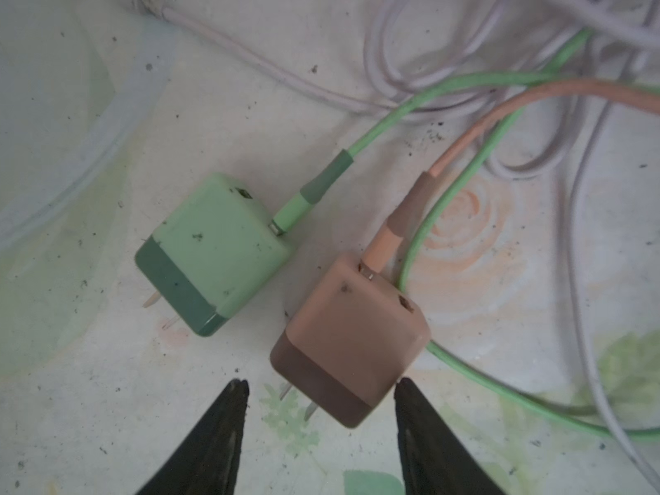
distance camera to the green plastic cube charger @ 214,252: 9.9 centimeters.
distance camera to the spot at pixel 285,86: 11.3 centimeters.
distance camera to the pinkish-brown plastic cube charger @ 350,339: 9.7 centimeters.
distance camera to the spot at pixel 611,114: 10.6 centimeters.
